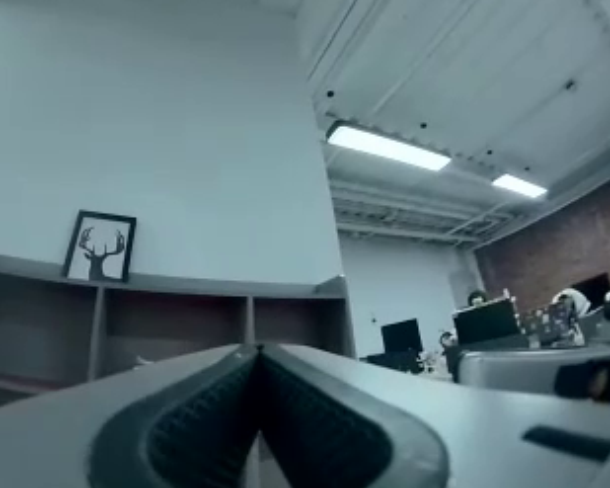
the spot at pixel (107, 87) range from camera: 77 cm
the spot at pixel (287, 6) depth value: 138 cm
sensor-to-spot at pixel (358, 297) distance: 398 cm
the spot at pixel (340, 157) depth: 274 cm
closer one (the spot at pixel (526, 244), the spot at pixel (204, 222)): The spot at pixel (204, 222)
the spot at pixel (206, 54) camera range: 102 cm
